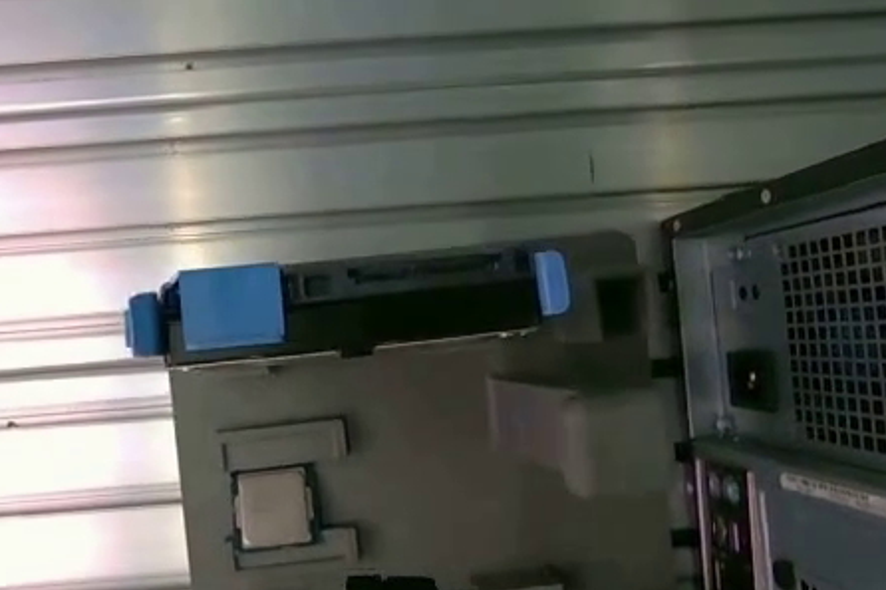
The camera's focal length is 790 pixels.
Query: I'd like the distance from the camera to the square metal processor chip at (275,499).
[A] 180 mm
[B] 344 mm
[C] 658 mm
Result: B
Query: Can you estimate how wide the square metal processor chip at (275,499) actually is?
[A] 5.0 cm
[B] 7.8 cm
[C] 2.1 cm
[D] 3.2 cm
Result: D
